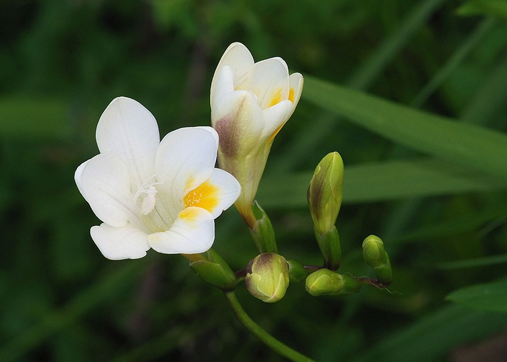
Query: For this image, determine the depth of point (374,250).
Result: 22.5 centimeters
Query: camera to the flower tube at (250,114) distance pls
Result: 22.0 centimeters
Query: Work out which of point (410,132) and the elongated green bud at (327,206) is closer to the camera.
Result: The elongated green bud at (327,206)
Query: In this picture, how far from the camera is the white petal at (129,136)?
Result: 22.7 centimeters
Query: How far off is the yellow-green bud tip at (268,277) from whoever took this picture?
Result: 21.7 centimeters
